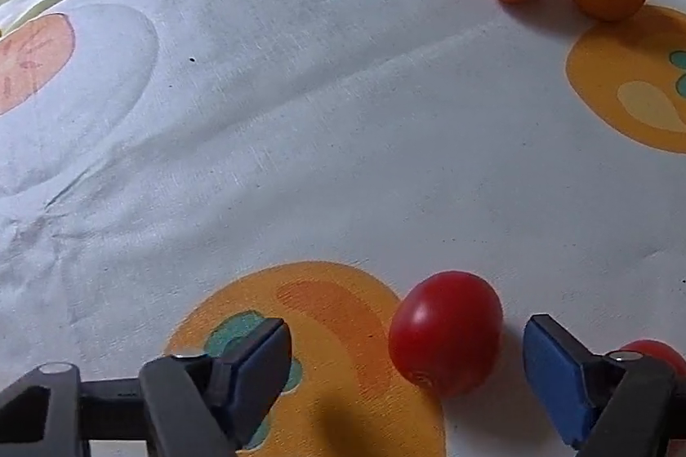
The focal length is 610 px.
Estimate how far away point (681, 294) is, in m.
0.179
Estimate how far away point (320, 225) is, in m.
0.202
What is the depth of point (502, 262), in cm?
19.0
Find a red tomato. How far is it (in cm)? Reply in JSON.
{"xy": [443, 342], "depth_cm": 14.9}
